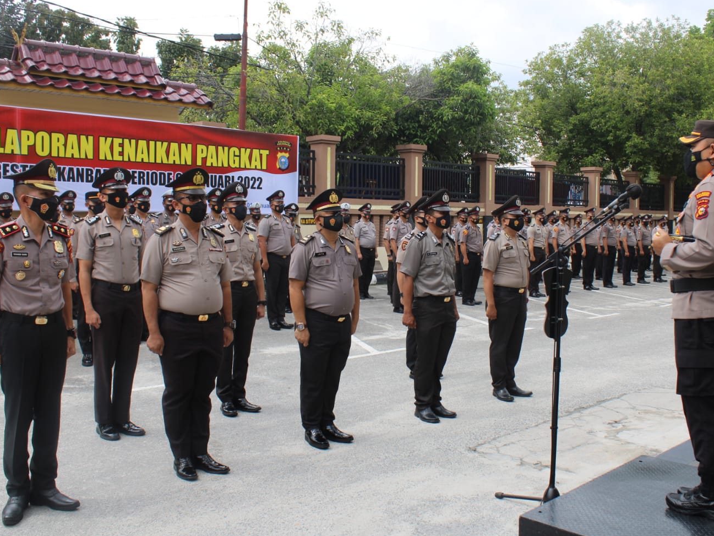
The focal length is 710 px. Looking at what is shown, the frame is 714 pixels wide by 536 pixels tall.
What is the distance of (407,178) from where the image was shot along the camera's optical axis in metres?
18.5

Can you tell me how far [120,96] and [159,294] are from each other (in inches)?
350

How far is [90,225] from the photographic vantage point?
5868mm

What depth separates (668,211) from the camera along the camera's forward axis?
2866cm

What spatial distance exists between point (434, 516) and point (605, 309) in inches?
412

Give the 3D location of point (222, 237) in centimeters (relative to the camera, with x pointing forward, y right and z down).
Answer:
(517, -98, -22)

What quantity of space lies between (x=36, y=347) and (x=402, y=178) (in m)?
14.9

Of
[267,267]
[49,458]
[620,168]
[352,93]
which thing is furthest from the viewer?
[620,168]

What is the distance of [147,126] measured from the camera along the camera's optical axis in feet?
39.5

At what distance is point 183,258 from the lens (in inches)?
188

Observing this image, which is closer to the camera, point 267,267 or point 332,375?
point 332,375

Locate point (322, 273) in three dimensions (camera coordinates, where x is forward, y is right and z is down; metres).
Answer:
(5.38, -0.26, 0.04)

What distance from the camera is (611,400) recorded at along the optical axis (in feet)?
21.8

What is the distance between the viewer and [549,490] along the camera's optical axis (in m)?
3.93

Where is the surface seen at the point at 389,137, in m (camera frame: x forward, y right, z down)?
(24.14, 1.12, -4.46)

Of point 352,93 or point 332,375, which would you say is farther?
point 352,93

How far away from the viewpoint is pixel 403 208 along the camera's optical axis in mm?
15192

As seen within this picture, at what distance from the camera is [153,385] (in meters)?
7.11

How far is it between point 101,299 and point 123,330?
1.00 feet

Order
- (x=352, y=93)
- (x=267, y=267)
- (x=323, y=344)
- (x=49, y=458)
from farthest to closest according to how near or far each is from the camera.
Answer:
(x=352, y=93) → (x=267, y=267) → (x=323, y=344) → (x=49, y=458)

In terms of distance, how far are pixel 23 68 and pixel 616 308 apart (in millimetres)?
11593

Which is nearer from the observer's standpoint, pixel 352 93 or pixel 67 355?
pixel 67 355

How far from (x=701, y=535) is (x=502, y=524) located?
110cm
